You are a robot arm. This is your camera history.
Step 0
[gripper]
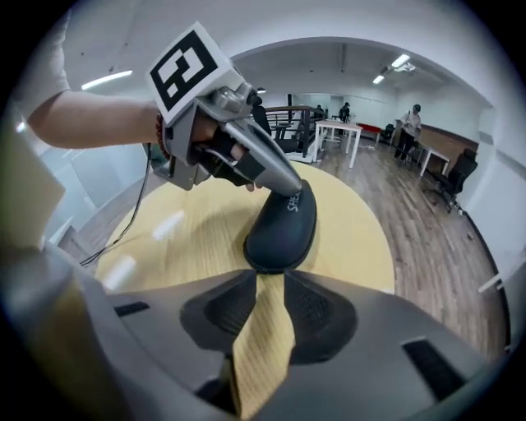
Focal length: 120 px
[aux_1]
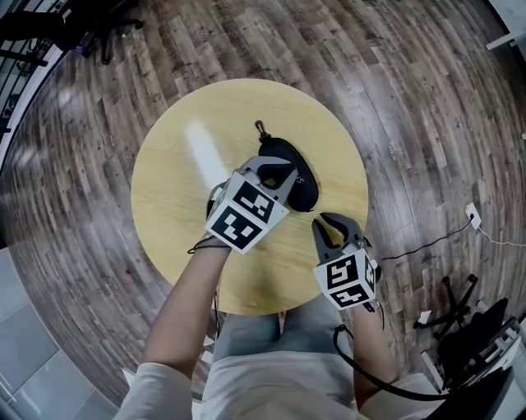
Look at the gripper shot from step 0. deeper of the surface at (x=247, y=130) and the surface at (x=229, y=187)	the surface at (x=229, y=187)
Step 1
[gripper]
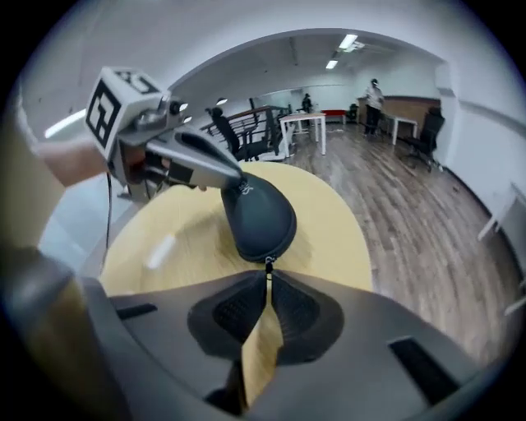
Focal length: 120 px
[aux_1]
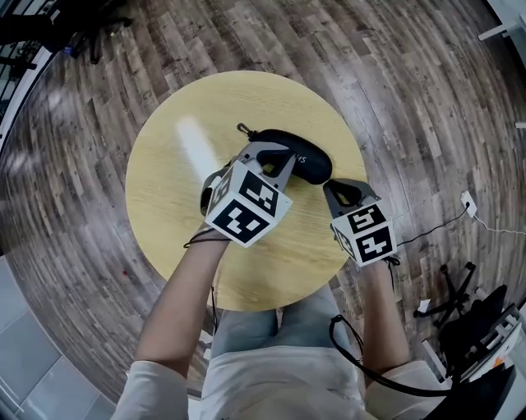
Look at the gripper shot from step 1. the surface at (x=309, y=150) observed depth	98.7 inches
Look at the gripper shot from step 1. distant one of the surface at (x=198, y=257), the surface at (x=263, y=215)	the surface at (x=198, y=257)
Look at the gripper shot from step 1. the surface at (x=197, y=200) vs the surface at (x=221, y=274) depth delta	5.6 inches
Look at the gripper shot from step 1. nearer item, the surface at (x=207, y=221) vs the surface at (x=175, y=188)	the surface at (x=207, y=221)
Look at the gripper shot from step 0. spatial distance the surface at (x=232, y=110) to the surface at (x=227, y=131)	1.2 inches
